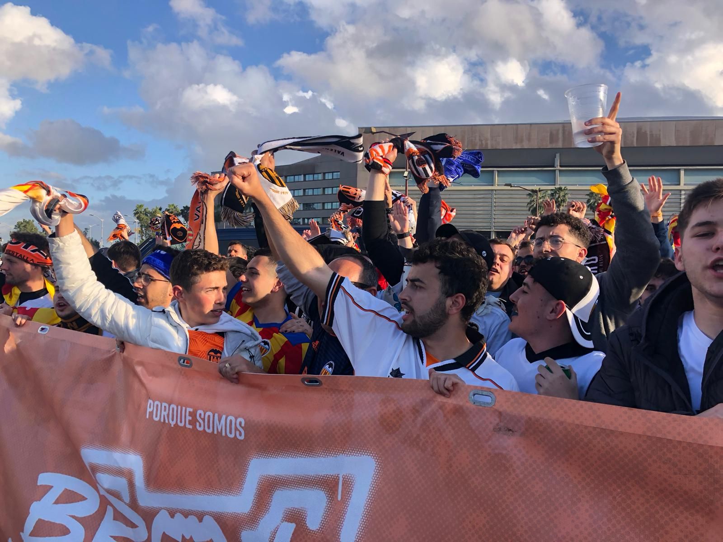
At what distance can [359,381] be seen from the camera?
7.27 feet

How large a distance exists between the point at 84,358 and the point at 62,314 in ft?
3.64

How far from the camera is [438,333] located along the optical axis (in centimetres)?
267

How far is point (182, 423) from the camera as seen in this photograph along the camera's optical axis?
2582mm

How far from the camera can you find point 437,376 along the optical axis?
2.05m

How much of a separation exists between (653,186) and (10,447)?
4235 millimetres

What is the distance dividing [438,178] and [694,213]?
3452 millimetres

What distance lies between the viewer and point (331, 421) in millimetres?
2225

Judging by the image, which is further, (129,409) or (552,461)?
(129,409)

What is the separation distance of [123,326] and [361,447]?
1.60 meters

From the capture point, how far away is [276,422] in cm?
235

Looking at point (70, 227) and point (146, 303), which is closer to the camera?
point (70, 227)

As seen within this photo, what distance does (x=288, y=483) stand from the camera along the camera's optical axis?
225 cm

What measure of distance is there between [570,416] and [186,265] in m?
2.24

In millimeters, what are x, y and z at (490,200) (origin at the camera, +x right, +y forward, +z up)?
(10571, 48938, 5774)

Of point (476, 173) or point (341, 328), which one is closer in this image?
point (341, 328)

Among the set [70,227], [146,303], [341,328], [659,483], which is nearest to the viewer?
[659,483]

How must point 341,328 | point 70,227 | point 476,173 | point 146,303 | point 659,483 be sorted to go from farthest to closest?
point 476,173 → point 146,303 → point 70,227 → point 341,328 → point 659,483

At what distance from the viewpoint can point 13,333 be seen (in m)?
3.31

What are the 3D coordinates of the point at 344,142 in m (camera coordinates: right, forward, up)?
(-0.13, 4.49, 0.96)

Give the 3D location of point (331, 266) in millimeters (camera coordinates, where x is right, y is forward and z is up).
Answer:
(-165, 3285, 24)

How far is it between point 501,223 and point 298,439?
4869cm

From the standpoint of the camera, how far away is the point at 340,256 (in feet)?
11.1
